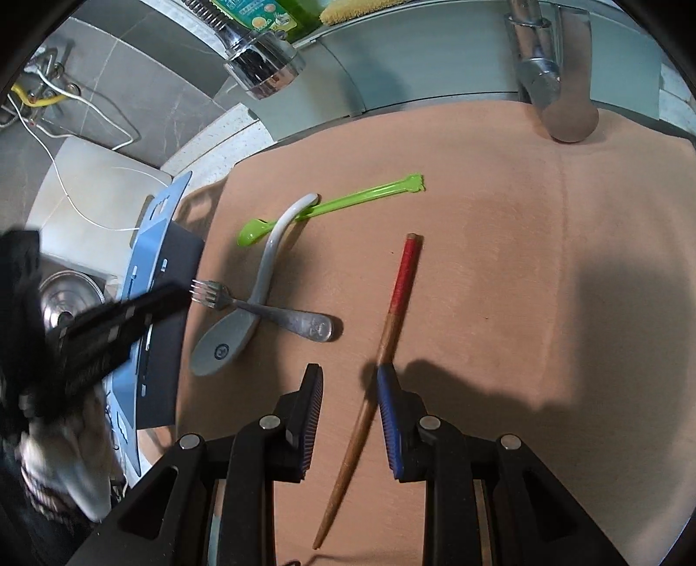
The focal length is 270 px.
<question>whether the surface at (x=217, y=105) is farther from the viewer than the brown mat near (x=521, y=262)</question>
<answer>yes</answer>
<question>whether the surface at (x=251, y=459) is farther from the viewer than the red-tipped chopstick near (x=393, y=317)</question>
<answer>no</answer>
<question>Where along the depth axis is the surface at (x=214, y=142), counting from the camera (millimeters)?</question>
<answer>Looks like 412 millimeters.</answer>
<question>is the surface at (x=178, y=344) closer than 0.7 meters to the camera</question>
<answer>yes</answer>
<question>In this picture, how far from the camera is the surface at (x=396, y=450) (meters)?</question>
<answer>About 0.071 meters.</answer>
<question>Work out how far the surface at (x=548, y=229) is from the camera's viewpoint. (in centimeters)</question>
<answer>Around 11.2 centimeters.</answer>
